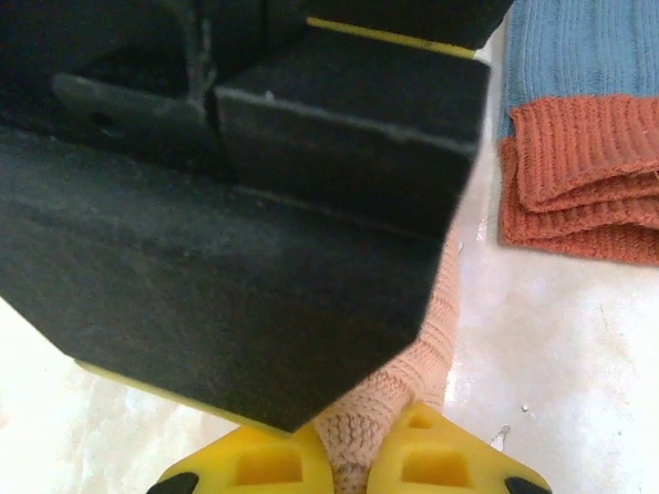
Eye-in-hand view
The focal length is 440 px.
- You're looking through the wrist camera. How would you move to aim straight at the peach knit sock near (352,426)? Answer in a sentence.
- Translate 0.000 meters right and 0.014 meters up.
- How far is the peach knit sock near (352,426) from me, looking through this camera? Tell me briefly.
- 0.076 meters or so.
